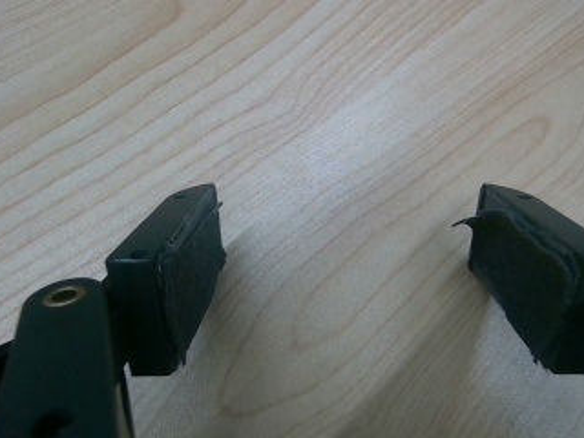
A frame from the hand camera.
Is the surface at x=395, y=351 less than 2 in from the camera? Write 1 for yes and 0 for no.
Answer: 0
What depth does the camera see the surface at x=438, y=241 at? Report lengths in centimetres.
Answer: That's 10.6 cm.
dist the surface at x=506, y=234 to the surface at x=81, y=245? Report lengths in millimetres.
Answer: Estimated: 106 mm.
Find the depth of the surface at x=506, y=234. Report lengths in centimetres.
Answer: Estimated at 7.6 cm.
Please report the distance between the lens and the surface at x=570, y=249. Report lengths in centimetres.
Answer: I'd estimate 6.1 cm.
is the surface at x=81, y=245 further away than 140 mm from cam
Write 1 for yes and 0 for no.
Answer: 0
